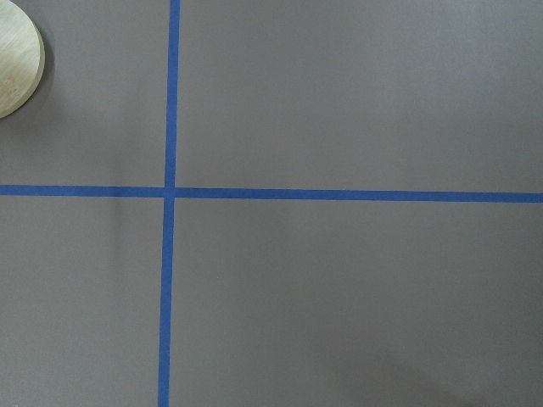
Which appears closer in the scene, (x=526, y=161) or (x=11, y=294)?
(x=11, y=294)

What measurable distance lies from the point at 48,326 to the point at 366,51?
16.06 inches

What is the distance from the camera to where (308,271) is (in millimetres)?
384

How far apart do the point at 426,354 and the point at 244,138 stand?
27.6cm

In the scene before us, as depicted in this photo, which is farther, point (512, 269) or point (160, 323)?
point (512, 269)

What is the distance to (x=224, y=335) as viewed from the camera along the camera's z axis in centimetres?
37.4

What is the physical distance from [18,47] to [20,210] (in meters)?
0.152

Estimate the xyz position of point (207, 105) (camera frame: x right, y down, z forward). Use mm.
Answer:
(-63, -99, 389)

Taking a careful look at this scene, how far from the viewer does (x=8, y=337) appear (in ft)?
1.181

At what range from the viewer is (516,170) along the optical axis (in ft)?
1.333

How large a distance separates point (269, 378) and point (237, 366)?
33 millimetres

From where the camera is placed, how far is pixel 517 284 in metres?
0.397

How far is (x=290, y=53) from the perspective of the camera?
0.399m

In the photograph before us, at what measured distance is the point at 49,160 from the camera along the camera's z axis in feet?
1.228

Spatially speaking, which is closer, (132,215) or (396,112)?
(132,215)

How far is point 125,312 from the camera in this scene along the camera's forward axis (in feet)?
1.210

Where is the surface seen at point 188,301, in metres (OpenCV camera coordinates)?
(-0.079, 0.091, 0.374)

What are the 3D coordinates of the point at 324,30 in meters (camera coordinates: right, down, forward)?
(0.054, -0.180, 0.403)

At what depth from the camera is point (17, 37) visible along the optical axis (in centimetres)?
36.4

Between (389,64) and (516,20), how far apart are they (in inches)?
5.94

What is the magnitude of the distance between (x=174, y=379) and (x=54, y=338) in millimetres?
116
